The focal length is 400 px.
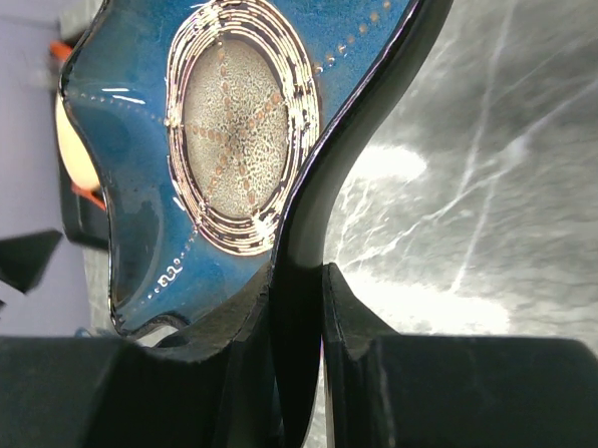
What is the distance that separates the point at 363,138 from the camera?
110 mm

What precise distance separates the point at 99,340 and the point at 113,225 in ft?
0.582

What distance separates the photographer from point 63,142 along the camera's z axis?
0.678 metres

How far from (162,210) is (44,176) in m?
0.672

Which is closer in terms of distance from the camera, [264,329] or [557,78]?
[264,329]

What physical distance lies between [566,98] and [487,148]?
0.054m

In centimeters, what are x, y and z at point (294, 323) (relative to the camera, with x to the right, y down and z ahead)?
(-0.1, 2.9, 11.4)

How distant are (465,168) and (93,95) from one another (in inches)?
9.42

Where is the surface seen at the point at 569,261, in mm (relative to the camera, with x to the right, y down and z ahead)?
(174, 24, 244)

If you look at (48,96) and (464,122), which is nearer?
(464,122)

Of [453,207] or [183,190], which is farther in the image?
[453,207]

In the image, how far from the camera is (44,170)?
28.91 inches

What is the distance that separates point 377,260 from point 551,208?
138mm

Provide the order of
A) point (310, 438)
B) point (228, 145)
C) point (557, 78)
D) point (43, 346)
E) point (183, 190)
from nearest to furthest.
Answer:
point (43, 346) < point (228, 145) < point (183, 190) < point (557, 78) < point (310, 438)

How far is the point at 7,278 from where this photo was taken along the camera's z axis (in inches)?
15.83

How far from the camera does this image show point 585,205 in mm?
235

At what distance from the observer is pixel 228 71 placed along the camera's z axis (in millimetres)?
160

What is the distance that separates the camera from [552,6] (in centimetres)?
23.3

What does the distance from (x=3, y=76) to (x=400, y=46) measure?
81.7 cm

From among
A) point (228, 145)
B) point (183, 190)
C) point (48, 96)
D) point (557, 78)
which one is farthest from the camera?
point (48, 96)

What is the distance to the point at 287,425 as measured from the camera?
111mm

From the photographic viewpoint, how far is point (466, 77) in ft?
0.889

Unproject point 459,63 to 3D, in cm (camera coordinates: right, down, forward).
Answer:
(11.4, -11.4, 27.3)
